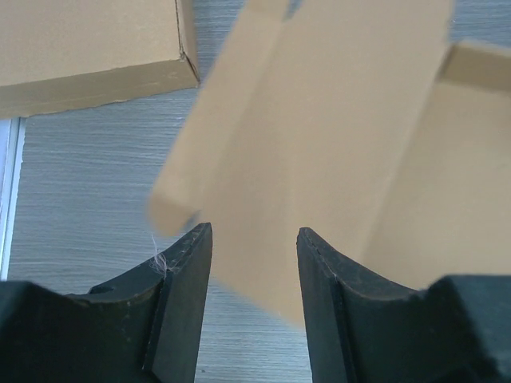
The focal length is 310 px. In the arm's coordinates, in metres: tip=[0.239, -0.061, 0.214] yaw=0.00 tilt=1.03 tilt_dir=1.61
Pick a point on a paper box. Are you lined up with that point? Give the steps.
Paper box: pixel (361, 131)
Going straight down, the gripper lands at: (263, 235)
Gap right in the picture ≈ 0.110 m
Gap up in the picture ≈ 0.116 m
Picture right, in the arm's axes = (cos(yaw), sin(yaw)) = (cos(0.00), sin(0.00)) = (1.000, 0.000)
Picture up, in the arm's axes = (-sin(yaw), cos(yaw)) = (0.000, 1.000)
Move = gap right · picture right + gap up · picture up = 0.110 · (1.000, 0.000) + 0.116 · (0.000, 1.000) = (0.110, 0.116) m
Goal = tip + move = (0.239, -0.061) + (0.110, 0.116) = (0.349, 0.055) m
Length of the move = √(0.110² + 0.116²) = 0.160 m
Lined up (within 0.02 m)? 0.160 ≥ 0.02, so no
